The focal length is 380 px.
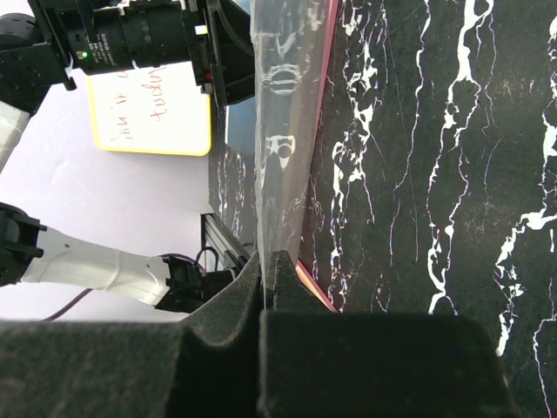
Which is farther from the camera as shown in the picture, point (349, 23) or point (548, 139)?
point (349, 23)

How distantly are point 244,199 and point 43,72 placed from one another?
1.140 feet

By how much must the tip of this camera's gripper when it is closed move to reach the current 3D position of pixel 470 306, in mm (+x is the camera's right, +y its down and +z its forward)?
(121, 41, 76)

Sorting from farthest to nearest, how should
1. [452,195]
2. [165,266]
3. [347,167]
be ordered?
[165,266], [347,167], [452,195]

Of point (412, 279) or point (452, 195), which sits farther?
point (412, 279)

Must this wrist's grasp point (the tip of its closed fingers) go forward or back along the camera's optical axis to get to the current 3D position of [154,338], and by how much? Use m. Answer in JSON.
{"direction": "back", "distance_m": 0.116}

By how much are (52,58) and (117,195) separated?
1.859ft

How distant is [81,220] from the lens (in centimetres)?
86.8

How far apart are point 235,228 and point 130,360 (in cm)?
68.2

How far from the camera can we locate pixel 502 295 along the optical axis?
205mm

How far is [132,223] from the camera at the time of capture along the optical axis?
91.0 cm

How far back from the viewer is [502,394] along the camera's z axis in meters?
0.029

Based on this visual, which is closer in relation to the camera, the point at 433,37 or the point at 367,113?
the point at 433,37

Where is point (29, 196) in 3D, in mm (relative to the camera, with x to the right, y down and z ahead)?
(-534, -27, 817)

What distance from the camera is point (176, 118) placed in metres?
0.766

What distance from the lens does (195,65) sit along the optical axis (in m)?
0.380

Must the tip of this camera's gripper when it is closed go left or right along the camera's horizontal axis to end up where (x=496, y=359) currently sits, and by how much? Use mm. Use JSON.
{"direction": "right", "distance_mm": 22}

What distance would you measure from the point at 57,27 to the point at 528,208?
398mm

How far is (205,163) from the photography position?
931 millimetres

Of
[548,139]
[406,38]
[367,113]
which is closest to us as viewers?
[548,139]

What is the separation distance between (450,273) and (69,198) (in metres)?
0.840

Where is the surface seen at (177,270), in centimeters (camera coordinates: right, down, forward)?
(-16.5, 10.1, 62.4)

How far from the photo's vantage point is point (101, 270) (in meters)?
0.542

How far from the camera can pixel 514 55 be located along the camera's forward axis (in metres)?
0.192

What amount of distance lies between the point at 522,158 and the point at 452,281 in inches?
3.45

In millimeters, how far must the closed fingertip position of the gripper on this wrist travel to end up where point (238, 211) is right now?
532

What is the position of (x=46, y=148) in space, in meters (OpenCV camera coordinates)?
(-0.489, -0.127, 0.806)
